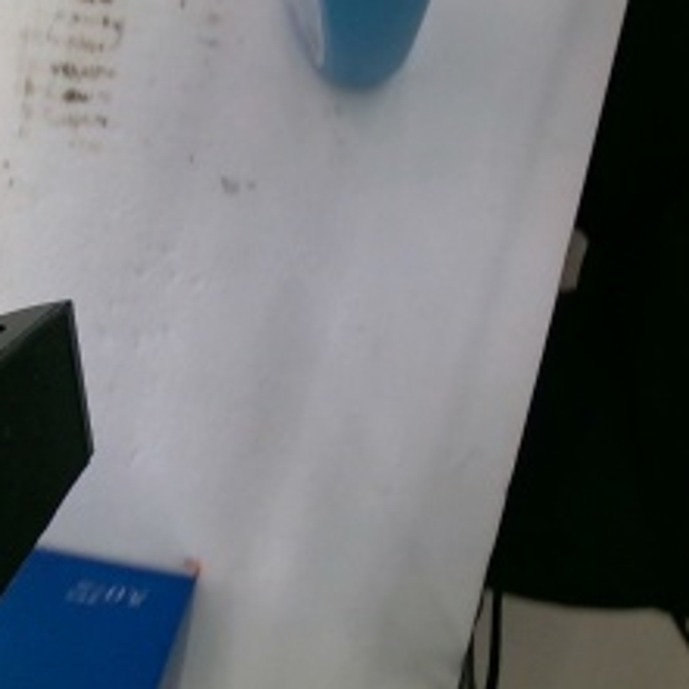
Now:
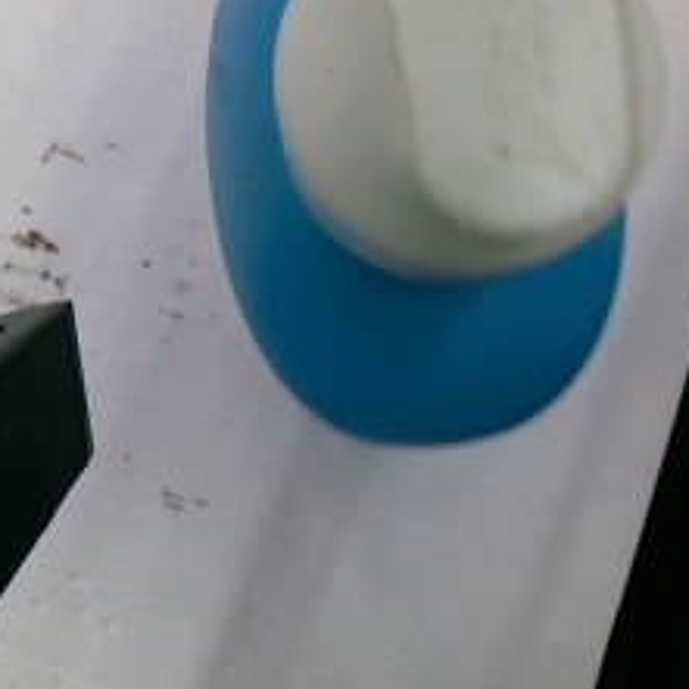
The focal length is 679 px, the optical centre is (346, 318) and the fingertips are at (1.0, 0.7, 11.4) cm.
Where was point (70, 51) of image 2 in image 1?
out of view
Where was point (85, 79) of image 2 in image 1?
out of view
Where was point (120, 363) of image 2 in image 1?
[173, 85]
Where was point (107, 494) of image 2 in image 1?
[180, 187]
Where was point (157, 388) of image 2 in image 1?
[205, 101]
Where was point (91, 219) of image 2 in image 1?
out of view
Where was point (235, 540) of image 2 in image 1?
[280, 210]
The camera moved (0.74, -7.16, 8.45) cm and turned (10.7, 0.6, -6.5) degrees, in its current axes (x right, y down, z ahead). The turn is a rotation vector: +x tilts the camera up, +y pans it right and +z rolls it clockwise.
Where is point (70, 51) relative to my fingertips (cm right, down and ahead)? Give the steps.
In image 1: out of view, so can't triangulate
Depth ≈ 24.4 cm
Right of the camera = (x − centre x) × depth / focal length = (70 − 346) × 24.4 / 679 = -9.9 cm
Down from the camera = (y − centre y) × depth / focal length = (51 − 318) × 24.4 / 679 = -9.6 cm
Offset = (right, down, depth) − fingertips = (-9.9, -9.6, 24.4) − (1.0, 0.7, 11.4) = (-10.9, -10.3, 13.0) cm
If I closed now, would that point be between the fingertips? no
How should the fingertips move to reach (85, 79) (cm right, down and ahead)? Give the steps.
In image 1: out of view, so can't triangulate
Depth ≈ 24.3 cm
Right of the camera = (x − centre x) × depth / focal length = (85 − 346) × 24.3 / 679 = -9.3 cm
Down from the camera = (y − centre y) × depth / focal length = (79 − 318) × 24.3 / 679 = -8.6 cm
Offset = (right, down, depth) − fingertips = (-9.3, -8.6, 24.3) − (1.0, 0.7, 11.4) = (-10.3, -9.3, 12.9) cm
If I closed now, would that point be between the fingertips? no
